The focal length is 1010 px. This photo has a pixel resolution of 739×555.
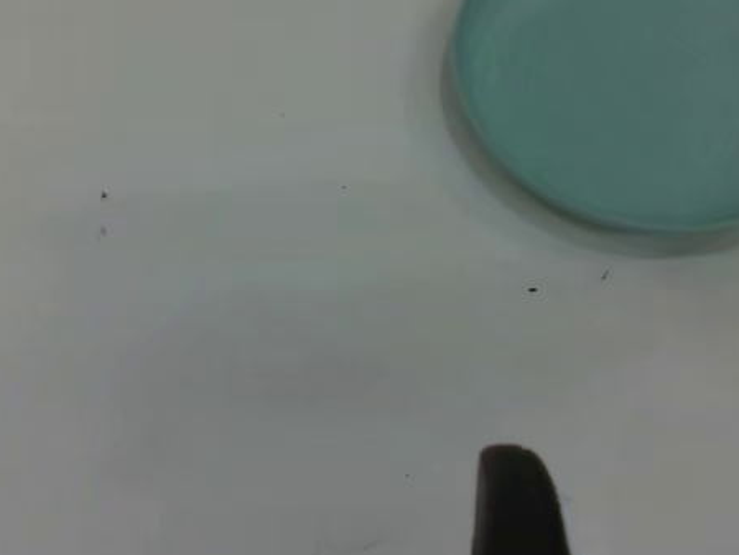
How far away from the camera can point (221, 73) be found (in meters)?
0.526

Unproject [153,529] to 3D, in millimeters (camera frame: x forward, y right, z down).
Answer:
(419, -90, 105)

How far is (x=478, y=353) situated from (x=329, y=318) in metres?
0.070

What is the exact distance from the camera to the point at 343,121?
0.514 m

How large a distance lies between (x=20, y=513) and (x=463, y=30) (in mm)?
321

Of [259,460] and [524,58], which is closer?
[259,460]

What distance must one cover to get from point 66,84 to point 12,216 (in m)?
0.080

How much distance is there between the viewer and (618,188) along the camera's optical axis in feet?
1.628

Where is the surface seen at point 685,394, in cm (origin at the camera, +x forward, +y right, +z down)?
(45.0, 13.9, 5.2)

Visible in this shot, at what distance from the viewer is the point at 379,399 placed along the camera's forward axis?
1.465 ft

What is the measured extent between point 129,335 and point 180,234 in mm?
56

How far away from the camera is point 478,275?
0.475 metres

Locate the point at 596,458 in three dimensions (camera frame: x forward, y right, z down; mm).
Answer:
(436, 97, 78)

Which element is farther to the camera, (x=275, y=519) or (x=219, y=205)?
(x=219, y=205)

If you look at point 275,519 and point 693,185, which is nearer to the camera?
point 275,519

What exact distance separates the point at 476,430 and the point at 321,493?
0.239 feet

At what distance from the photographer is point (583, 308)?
0.468 metres

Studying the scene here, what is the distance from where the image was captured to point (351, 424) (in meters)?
0.441

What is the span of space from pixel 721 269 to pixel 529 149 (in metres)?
0.108

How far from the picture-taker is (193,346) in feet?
1.499

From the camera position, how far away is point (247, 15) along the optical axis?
0.544 meters
